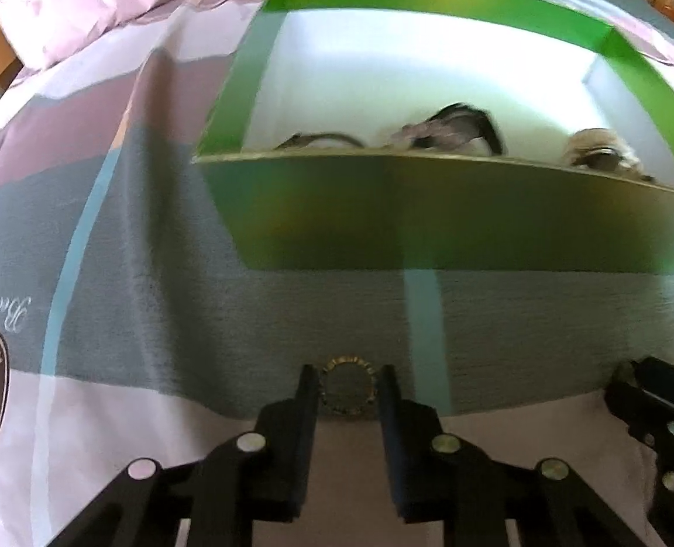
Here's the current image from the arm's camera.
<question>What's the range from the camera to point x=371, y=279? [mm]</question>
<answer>Depth: 158 mm.</answer>
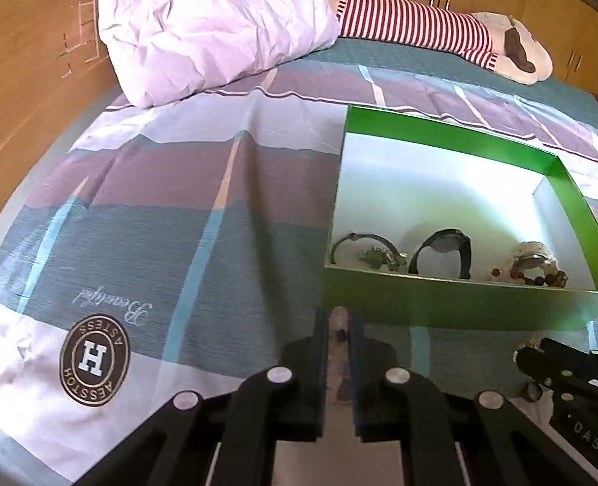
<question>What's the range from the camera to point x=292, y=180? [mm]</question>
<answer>Depth: 325 mm.</answer>
